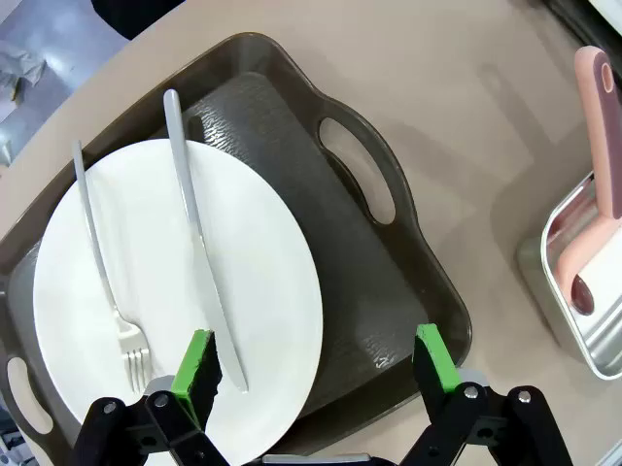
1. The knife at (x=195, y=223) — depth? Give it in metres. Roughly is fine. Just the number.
0.24
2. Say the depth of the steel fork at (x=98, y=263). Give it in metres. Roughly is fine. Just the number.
0.25
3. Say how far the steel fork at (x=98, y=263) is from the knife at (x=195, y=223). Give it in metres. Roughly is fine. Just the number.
0.10
